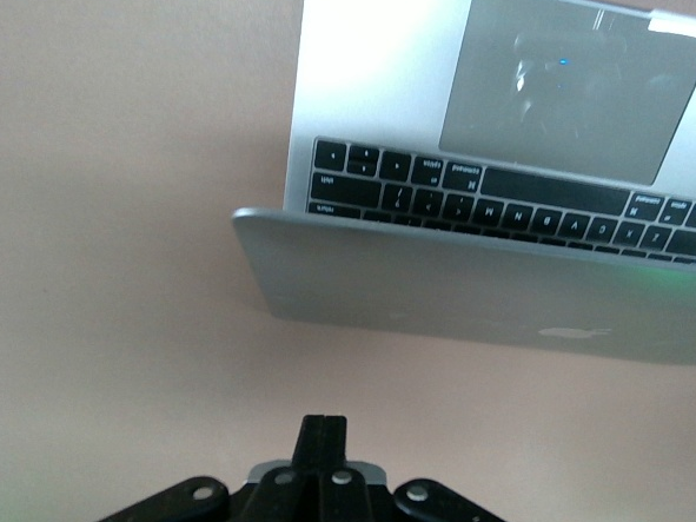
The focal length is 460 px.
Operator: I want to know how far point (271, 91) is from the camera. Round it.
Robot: Looks like 10 inches.
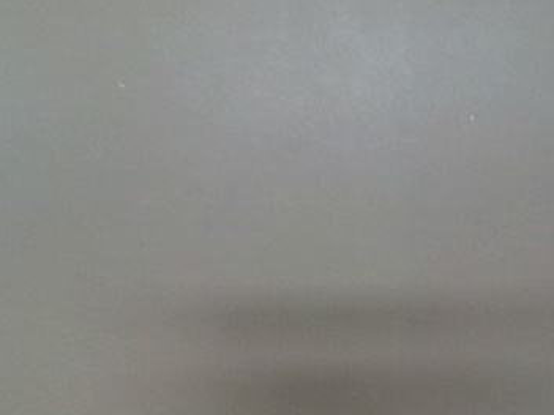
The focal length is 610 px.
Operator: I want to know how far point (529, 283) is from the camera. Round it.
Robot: Looks like 22 inches.
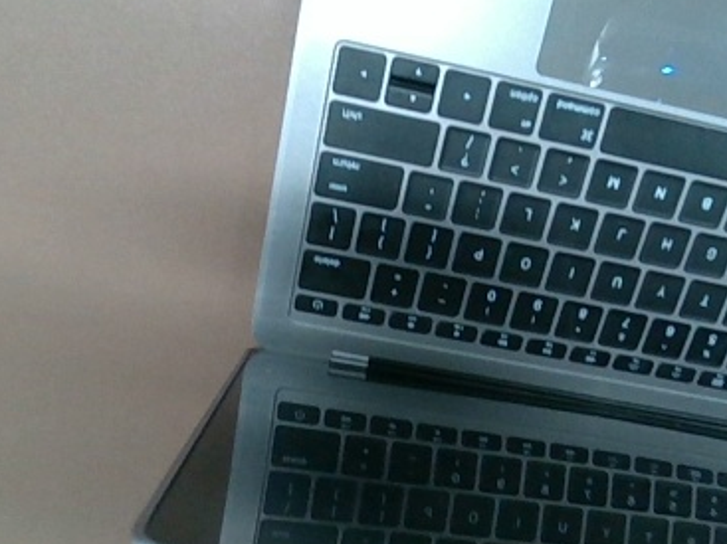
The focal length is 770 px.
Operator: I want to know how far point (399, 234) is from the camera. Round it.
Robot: Looks like 12 inches.
